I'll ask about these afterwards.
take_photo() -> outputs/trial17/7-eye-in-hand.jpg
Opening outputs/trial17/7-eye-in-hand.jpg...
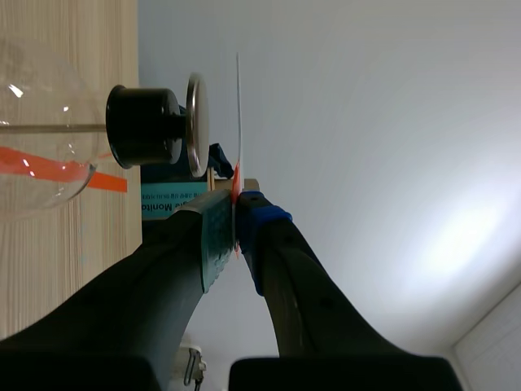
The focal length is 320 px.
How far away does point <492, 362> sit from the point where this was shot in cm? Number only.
201.1

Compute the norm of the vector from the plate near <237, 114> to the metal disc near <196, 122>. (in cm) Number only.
88.0

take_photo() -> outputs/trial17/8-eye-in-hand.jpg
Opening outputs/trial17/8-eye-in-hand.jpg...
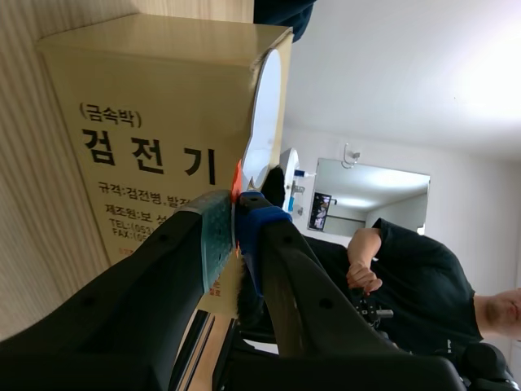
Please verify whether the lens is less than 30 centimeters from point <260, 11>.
No.

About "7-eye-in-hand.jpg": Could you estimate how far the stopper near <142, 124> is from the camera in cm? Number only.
14.0

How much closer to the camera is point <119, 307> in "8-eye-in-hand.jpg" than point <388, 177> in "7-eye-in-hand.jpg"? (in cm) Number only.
114.2

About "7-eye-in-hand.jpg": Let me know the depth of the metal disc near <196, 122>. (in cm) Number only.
14.0

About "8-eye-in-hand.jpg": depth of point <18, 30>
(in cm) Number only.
13.8

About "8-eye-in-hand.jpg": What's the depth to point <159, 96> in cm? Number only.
14.4

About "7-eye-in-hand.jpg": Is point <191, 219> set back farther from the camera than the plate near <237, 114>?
No.

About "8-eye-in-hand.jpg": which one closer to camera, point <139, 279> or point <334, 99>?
point <139, 279>

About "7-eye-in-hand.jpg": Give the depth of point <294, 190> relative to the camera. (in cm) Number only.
122.6

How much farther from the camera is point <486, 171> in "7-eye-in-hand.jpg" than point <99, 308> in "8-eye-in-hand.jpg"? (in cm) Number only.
114.0

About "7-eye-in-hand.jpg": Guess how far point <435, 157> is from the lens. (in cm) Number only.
114.9

